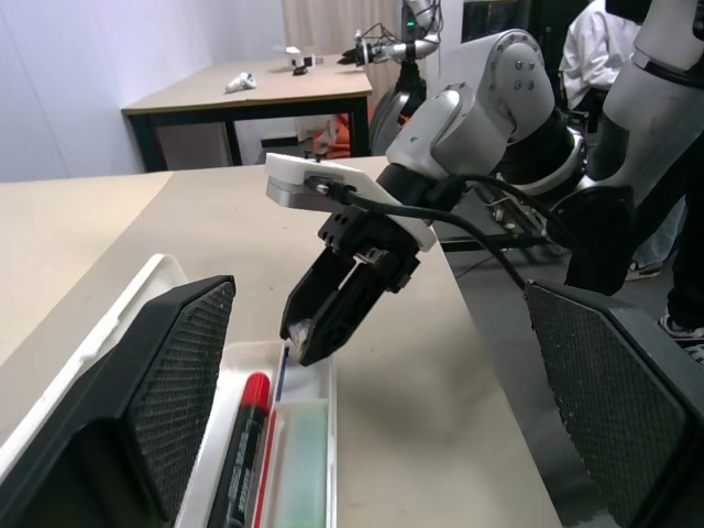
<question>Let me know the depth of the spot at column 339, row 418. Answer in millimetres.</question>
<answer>277 millimetres.</answer>
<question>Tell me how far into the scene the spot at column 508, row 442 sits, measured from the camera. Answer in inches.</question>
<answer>10.0 inches.</answer>
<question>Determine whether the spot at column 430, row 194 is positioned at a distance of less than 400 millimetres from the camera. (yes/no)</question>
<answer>Yes.</answer>
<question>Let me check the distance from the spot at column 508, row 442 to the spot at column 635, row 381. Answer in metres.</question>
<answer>0.215 metres.</answer>
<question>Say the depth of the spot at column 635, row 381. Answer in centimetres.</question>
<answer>6.5 centimetres.</answer>
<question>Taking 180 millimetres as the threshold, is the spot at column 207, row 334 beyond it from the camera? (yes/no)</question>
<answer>No.</answer>
